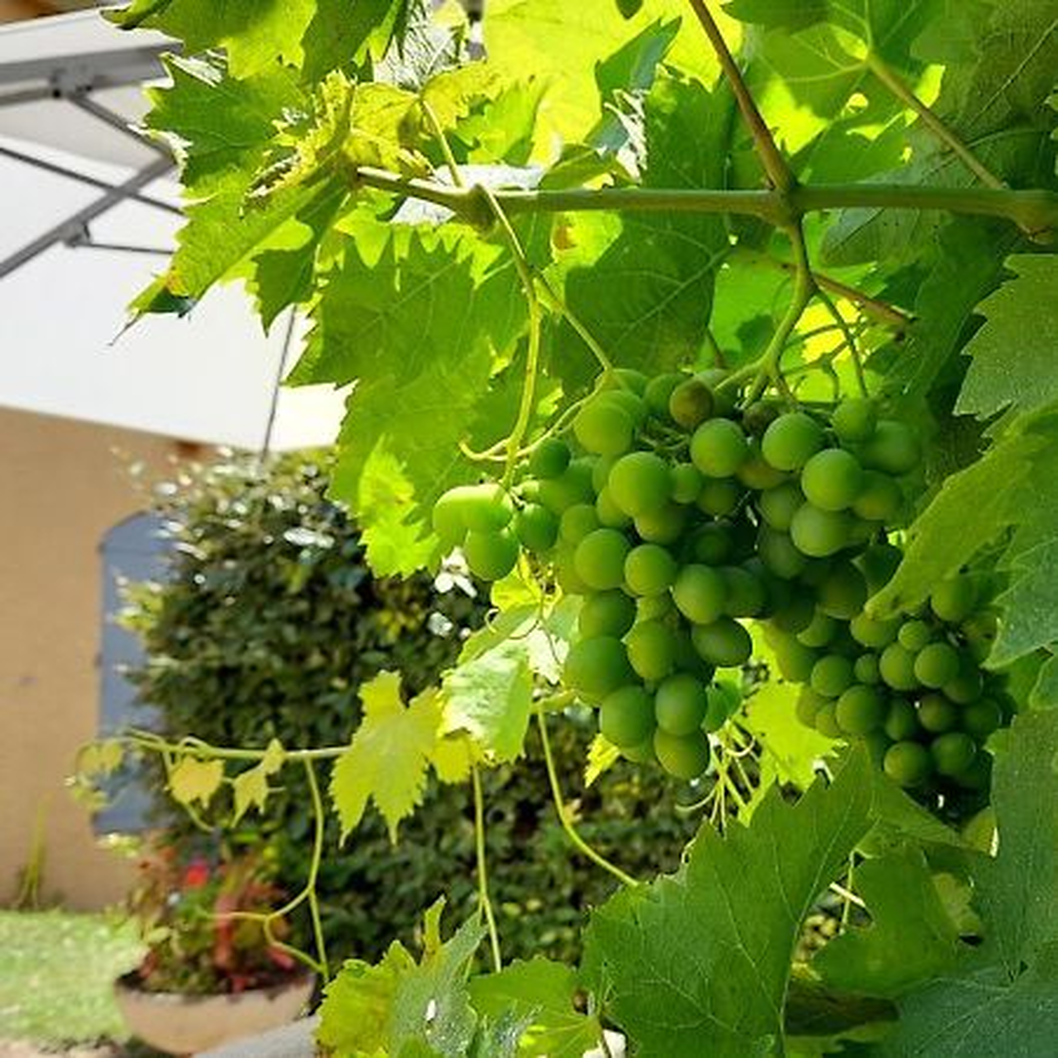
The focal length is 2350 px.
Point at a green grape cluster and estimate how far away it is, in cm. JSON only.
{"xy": [687, 539], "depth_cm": 53.9}
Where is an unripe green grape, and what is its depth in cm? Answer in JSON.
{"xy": [640, 483], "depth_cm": 52.2}
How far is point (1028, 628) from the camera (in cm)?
44.3
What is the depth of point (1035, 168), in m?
0.548
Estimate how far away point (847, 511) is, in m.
0.522
